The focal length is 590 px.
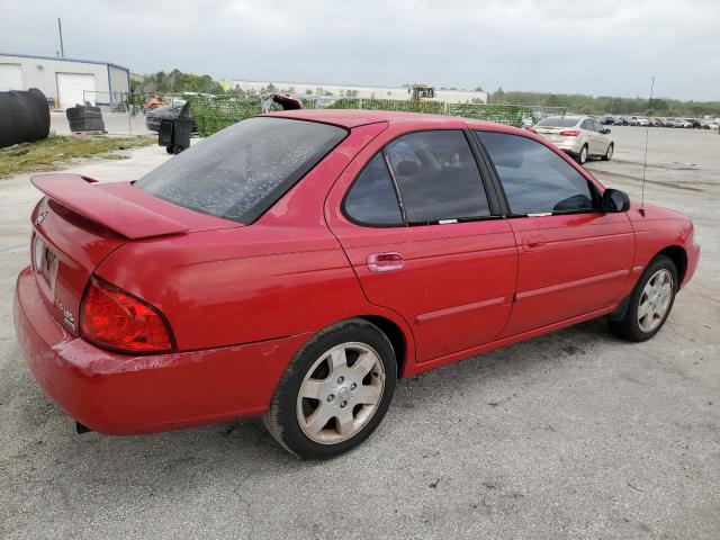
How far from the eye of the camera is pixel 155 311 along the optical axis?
209 centimetres

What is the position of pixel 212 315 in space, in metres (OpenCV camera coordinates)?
(-0.55, 0.17, 2.18)

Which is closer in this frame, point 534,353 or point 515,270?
point 515,270

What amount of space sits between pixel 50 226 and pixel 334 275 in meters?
1.28

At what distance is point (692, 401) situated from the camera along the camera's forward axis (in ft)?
11.4

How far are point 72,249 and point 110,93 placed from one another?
5521 cm

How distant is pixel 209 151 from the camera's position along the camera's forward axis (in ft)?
10.4

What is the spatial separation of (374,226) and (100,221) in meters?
1.13

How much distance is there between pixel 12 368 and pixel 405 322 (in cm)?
237

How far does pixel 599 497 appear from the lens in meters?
2.55

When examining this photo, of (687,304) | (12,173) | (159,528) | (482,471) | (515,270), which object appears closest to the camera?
(159,528)

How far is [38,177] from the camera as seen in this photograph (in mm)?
3105

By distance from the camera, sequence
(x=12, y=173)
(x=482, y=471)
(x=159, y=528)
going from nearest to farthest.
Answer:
(x=159, y=528)
(x=482, y=471)
(x=12, y=173)

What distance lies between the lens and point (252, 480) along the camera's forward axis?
2566 mm

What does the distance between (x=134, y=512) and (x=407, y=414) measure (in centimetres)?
144

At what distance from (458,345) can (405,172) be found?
3.17ft

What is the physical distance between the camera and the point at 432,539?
226cm

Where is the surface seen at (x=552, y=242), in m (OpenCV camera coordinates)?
(1.11, -0.16, 3.39)

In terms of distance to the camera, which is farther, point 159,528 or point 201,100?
point 201,100

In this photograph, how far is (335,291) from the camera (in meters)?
2.47

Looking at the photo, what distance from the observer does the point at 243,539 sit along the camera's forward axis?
221 cm

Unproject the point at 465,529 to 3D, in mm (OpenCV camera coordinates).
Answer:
(415, 1022, 2326)
